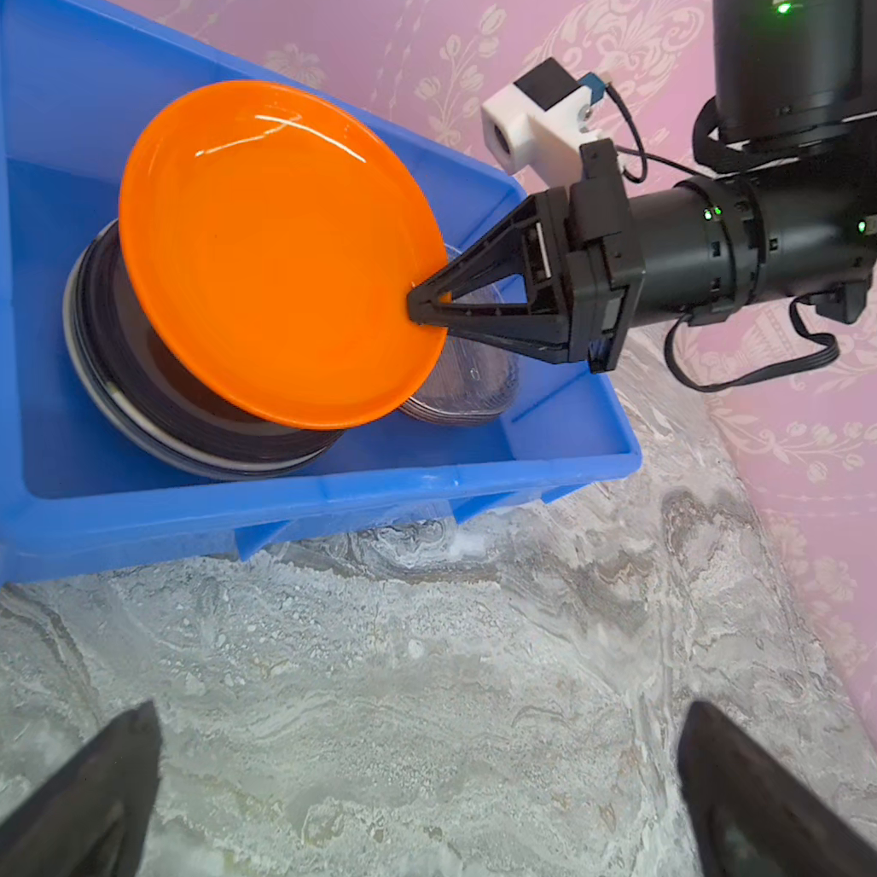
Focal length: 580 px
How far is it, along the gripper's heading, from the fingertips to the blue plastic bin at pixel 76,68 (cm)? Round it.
26cm
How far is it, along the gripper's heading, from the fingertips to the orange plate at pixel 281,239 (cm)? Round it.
21cm
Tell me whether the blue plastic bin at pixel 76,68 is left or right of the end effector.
Left
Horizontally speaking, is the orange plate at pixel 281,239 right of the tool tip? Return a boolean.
False
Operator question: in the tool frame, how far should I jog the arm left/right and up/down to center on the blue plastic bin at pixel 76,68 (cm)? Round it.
17cm to the left, 10cm up
